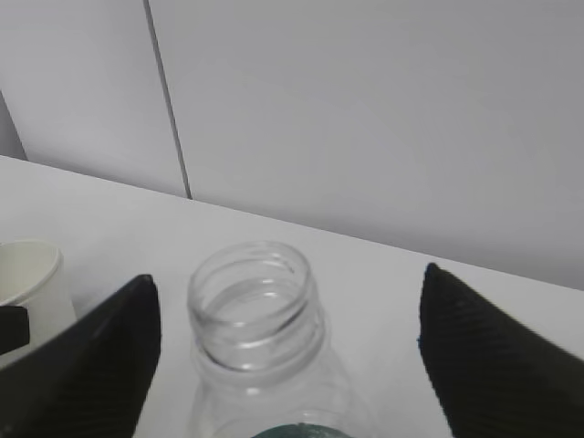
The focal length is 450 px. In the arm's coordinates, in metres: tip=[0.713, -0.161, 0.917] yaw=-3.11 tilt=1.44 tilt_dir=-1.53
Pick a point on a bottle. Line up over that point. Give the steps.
Bottle: pixel (303, 391)
Spot straight below the gripper: below the image
Error right in the image: about -0.001 m
Error up in the image: about 0.084 m
Image right, in the arm's axes = (cos(yaw), sin(yaw)) = (cos(-3.11), sin(-3.11)) = (-1.000, -0.032)
Image up, in the arm's axes = (-sin(yaw), cos(yaw)) = (0.032, -1.000)
Move = error right * image right + error up * image up = -0.001 * (-1.000, -0.032) + 0.084 * (0.032, -1.000) = (0.004, -0.084) m
New position = tip + move = (0.713, -0.161) + (0.004, -0.084) = (0.717, -0.245) m
Length of the move = sqrt(0.004^2 + (-0.084)^2) = 0.084 m
Already lined up (within 0.02 m)? 0.084 >= 0.02, so no
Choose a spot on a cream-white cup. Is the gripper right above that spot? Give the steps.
Cream-white cup: pixel (31, 264)
Spot straight below the gripper: below the image
Error right in the image: about -0.174 m
Error up in the image: about 0.145 m
Image right, in the arm's axes = (cos(yaw), sin(yaw)) = (cos(-3.11), sin(-3.11)) = (-1.000, -0.032)
Image up, in the arm's axes = (-sin(yaw), cos(yaw)) = (0.032, -1.000)
Move = error right * image right + error up * image up = -0.174 * (-1.000, -0.032) + 0.145 * (0.032, -1.000) = (0.179, -0.139) m
New position = tip + move = (0.713, -0.161) + (0.179, -0.139) = (0.892, -0.300) m
Length of the move = sqrt(0.179^2 + (-0.139)^2) = 0.227 m
Lined up (within 0.02 m)? 0.227 >= 0.02, so no
